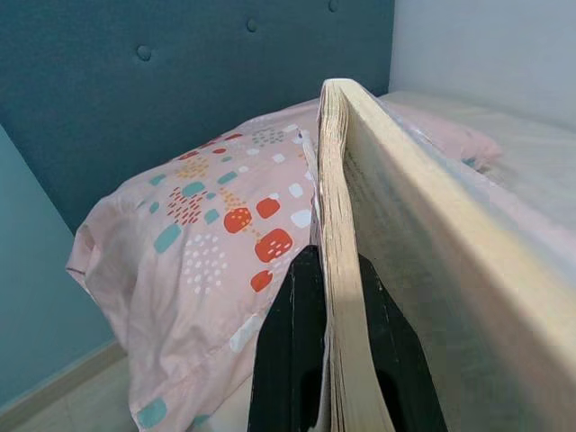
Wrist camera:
nearer to lens (the spot at (x=323, y=13) / the spot at (x=220, y=190))	spot at (x=220, y=190)
depth at the spot at (x=94, y=214) (inches)	21.5
closer one (the spot at (x=430, y=33), the spot at (x=232, y=36))	spot at (x=232, y=36)
the spot at (x=431, y=418) depth value (inches)	2.4
viewer distance to the spot at (x=400, y=122) (inches)	4.8
est. distance the spot at (x=431, y=418) to the spot at (x=400, y=122) (inches)	3.5
